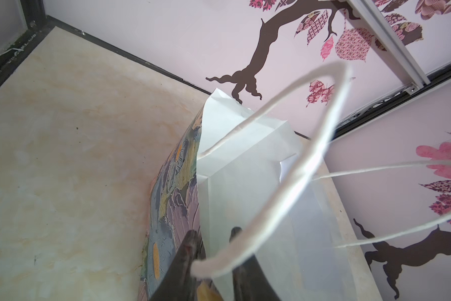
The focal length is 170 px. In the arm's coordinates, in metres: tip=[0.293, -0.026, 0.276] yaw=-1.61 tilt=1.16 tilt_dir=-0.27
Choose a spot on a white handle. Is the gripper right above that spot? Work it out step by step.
White handle: pixel (234, 255)
Where the gripper would land: (135, 264)
Error right in the image ≈ -0.003 m
Error up in the image ≈ -0.008 m (measured in the arm's xy plane; from this camera angle, the point appears above the landing spot)
Image right, in the arm's axes = (cos(yaw), sin(yaw)) = (cos(-1.61), sin(-1.61)) = (-0.039, -0.999)
Image up, in the arm's axes = (-sin(yaw), cos(yaw)) = (0.999, -0.039)
Move = error right * image right + error up * image up = -0.003 * (-0.039, -0.999) + (-0.008) * (0.999, -0.039) = (-0.008, 0.003) m
Target = tip + move = (0.293, -0.026) + (-0.008, 0.003) = (0.285, -0.023) m
Distance to move = sqrt((-0.008)^2 + 0.003^2) = 0.009 m
Lined up (within 0.02 m)? 0.009 < 0.02, so yes
